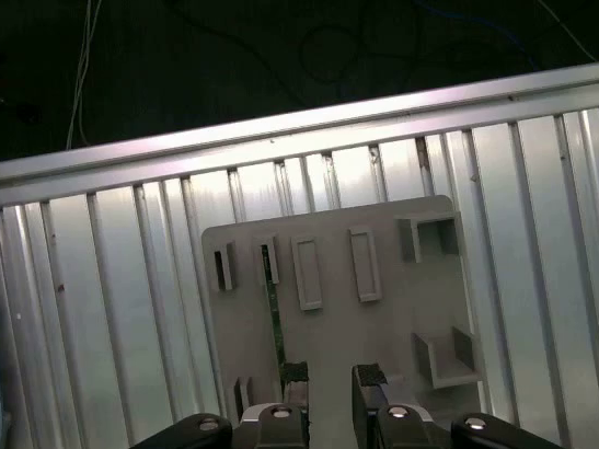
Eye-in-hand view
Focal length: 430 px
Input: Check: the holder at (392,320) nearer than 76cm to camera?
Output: yep
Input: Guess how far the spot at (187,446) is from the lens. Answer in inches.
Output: Depth: 4in.
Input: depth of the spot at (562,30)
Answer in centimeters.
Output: Around 117cm.
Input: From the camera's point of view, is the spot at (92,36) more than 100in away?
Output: nope
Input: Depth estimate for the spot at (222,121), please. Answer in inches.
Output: It's about 46in away.
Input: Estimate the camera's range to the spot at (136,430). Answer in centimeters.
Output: It's roughly 37cm from the lens.
